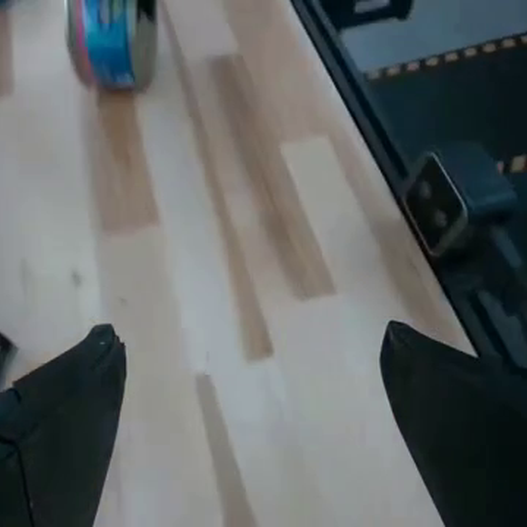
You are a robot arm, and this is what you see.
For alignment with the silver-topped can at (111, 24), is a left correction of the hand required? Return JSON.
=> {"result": true}
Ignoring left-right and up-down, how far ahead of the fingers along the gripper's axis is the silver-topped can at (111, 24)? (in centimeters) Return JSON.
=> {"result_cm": 24.6}
